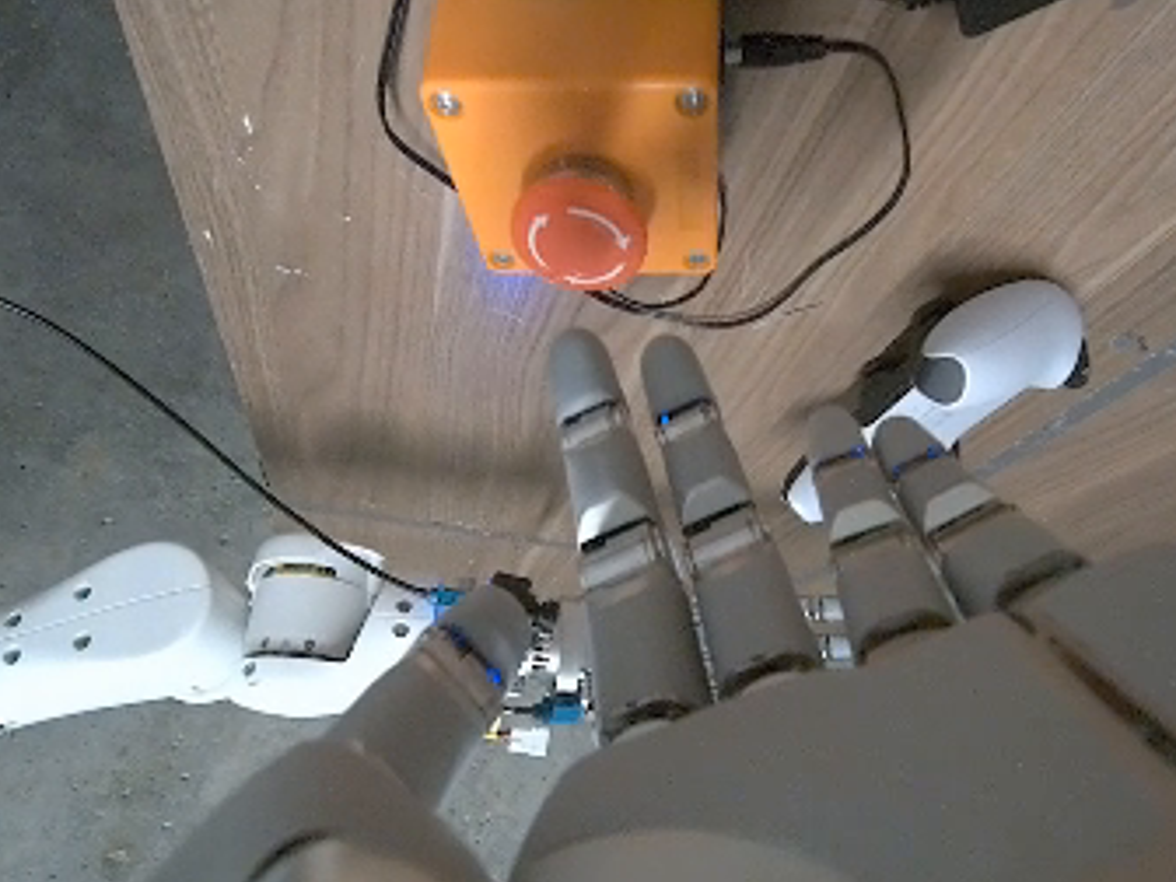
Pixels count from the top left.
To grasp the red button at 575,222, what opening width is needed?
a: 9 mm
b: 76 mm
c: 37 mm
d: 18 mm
c
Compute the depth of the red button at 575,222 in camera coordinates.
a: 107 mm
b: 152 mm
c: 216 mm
c
